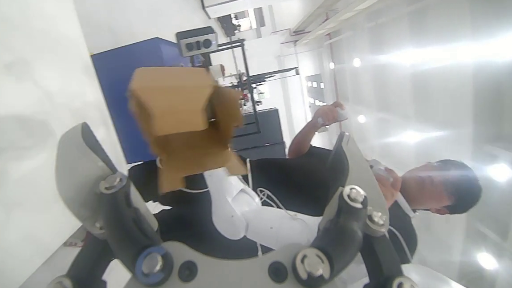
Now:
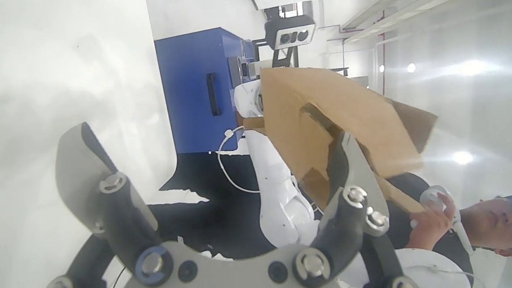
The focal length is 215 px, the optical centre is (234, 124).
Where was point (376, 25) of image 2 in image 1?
[322, 26]
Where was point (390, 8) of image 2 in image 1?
[332, 10]
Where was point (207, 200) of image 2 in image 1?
[168, 207]
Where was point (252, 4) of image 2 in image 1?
[203, 13]
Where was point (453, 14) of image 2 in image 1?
[386, 10]
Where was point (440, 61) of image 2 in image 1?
[379, 54]
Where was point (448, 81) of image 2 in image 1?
[388, 70]
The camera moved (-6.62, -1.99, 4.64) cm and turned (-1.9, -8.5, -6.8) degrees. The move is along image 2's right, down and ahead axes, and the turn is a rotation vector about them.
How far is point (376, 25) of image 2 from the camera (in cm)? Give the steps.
In image 1: (322, 26)
Lens distortion: too large to triangulate
Depth by eye ≈ 583.1 cm
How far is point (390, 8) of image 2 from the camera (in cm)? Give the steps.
In image 1: (332, 10)
Lens distortion: too large to triangulate
Depth by eye ≈ 566.2 cm
